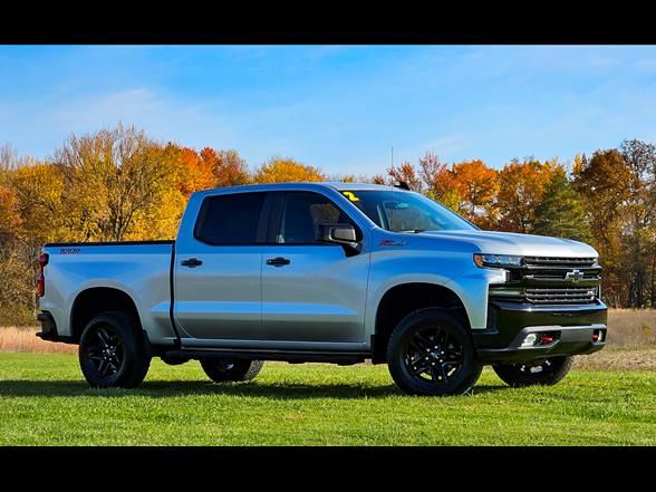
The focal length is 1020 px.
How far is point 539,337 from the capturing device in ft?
33.1

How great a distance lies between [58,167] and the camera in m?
51.3

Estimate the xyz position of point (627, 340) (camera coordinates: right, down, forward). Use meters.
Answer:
(7.96, 2.52, 27.07)

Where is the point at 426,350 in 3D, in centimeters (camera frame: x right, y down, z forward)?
(99, 105, 1015)

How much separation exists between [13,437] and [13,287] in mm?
46192

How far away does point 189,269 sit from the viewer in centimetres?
1162

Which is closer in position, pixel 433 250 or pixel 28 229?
pixel 433 250

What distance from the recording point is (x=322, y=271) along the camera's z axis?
10.7 meters

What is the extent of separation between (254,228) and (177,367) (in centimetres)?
833

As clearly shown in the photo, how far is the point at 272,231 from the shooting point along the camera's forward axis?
11207mm

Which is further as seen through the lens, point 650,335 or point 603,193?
point 603,193

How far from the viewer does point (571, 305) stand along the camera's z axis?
10.6m

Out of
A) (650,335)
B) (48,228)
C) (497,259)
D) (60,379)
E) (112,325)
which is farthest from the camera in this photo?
(48,228)

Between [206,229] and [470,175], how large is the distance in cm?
4933

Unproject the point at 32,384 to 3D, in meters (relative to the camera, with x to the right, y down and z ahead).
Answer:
(-4.08, 1.91, 14.01)

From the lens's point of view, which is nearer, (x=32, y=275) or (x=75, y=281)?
(x=75, y=281)

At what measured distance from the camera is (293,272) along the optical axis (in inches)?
427

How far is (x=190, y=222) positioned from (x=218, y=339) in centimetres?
144

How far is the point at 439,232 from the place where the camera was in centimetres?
1066

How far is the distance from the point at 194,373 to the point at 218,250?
495 cm

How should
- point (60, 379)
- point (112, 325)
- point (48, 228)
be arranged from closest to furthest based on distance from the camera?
1. point (112, 325)
2. point (60, 379)
3. point (48, 228)

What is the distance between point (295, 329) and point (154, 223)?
40.2 meters

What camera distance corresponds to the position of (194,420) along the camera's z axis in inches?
362
